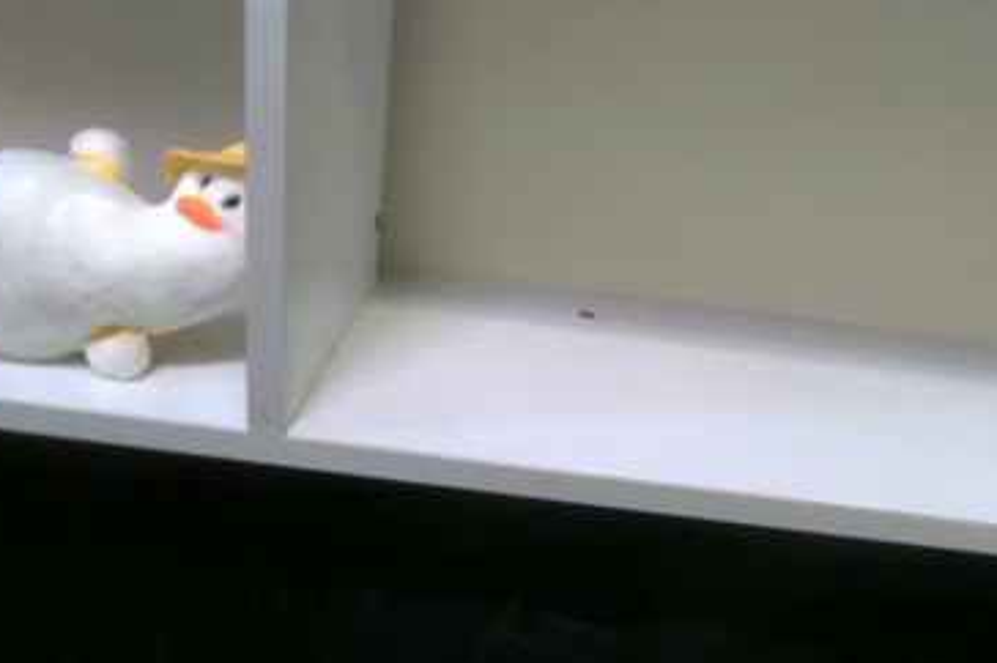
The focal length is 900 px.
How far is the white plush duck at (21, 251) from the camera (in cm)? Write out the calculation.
Physical size: about 7.5 cm
Opposite edges: (11, 354), (32, 152)
Apparent size = sqrt((32 - 11)^2 + (354 - 152)^2) = 203 px
Depth = focal length * physical size / apparent size = 900 * 7.5 / 203 = 33.3 cm
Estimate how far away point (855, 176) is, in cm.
45.4
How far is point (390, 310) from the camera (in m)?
0.439
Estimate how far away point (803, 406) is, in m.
0.393
